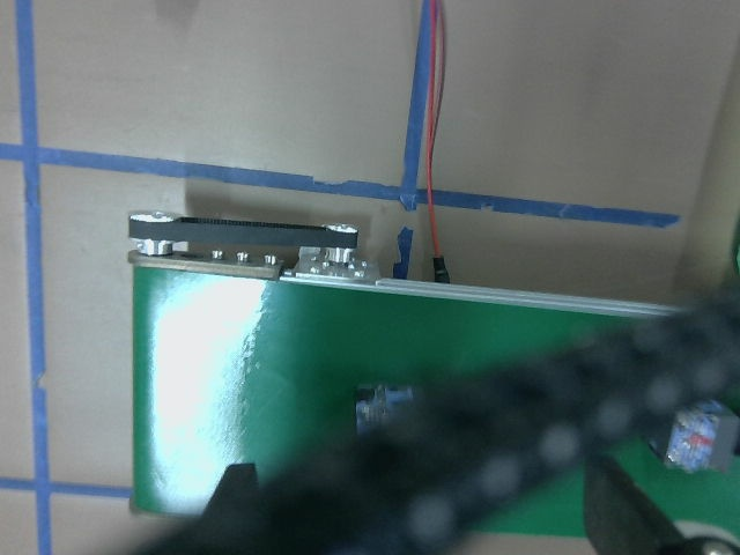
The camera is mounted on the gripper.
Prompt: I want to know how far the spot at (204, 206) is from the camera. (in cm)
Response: 34.9 cm, roughly.

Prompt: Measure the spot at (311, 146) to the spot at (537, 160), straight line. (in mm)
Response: Best guess: 147 mm.

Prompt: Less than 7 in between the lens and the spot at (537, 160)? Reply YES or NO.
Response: NO.

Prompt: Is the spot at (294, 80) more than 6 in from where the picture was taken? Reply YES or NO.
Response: YES.

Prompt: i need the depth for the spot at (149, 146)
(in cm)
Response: Approximately 33.9 cm.

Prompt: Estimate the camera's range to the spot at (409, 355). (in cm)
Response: Somewhere near 29.8 cm.

